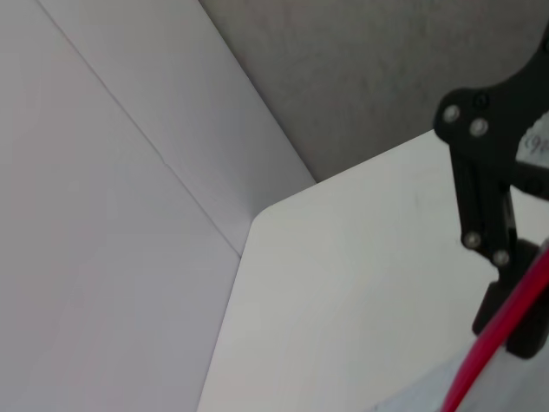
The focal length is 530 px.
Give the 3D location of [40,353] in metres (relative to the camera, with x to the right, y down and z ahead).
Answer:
(-0.170, 0.107, 0.384)

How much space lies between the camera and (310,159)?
107.6cm

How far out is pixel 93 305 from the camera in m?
0.444

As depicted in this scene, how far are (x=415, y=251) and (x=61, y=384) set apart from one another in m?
0.320

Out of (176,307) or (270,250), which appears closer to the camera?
(176,307)

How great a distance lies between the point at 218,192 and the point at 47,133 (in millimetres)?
271

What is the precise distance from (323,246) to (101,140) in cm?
26.3

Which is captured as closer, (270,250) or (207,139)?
(270,250)

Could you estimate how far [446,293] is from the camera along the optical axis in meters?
0.433

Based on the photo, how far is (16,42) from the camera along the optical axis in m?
0.487

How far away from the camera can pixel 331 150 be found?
1063 millimetres

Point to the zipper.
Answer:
(506,322)

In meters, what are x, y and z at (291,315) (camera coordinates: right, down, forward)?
(0.017, 0.110, 0.533)

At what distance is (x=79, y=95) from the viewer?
1.766ft

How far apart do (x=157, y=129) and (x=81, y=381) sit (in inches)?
12.92

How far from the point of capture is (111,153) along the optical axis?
0.545m

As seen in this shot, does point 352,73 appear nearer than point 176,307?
No

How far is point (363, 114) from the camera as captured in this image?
1015 mm
